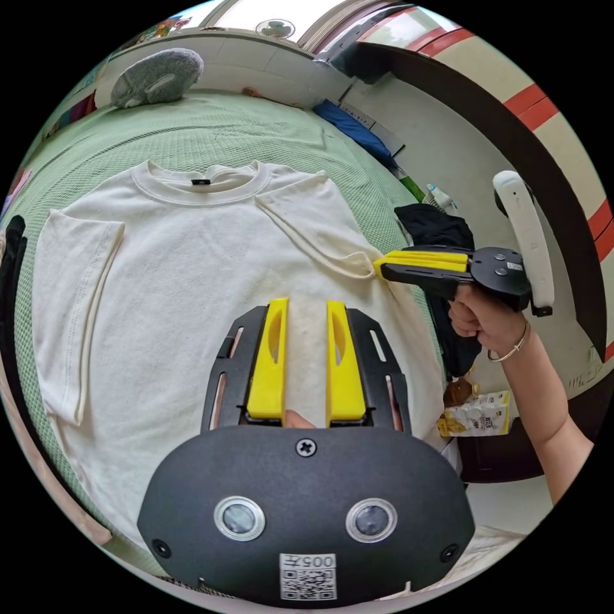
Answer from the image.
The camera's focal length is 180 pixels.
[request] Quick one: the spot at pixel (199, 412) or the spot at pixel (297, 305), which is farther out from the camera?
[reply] The spot at pixel (297, 305)
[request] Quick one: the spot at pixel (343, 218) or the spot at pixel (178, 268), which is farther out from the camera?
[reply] The spot at pixel (343, 218)
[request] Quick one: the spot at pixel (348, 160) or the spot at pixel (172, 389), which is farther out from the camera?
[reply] The spot at pixel (348, 160)
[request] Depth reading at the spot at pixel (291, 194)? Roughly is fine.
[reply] 9 in
